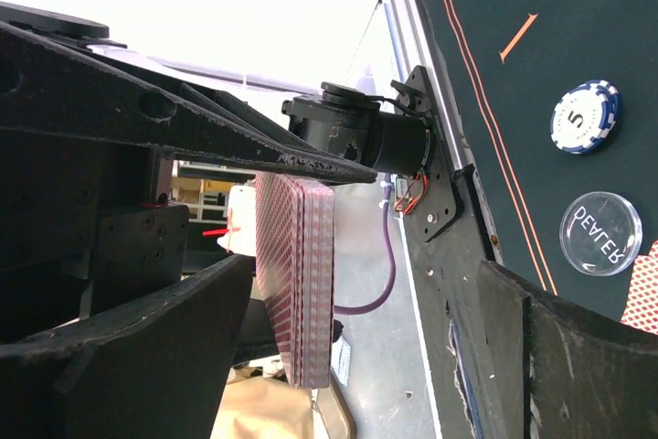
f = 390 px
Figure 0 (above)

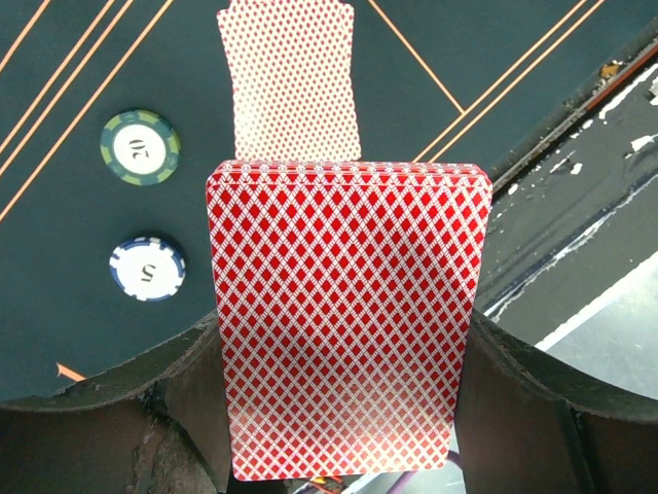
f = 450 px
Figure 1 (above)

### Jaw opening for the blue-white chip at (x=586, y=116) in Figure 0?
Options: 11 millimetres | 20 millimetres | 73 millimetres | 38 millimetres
38 millimetres

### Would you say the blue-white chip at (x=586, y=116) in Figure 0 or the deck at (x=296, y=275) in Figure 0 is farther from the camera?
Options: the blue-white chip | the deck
the blue-white chip

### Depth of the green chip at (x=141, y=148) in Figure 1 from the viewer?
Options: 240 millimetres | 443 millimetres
240 millimetres

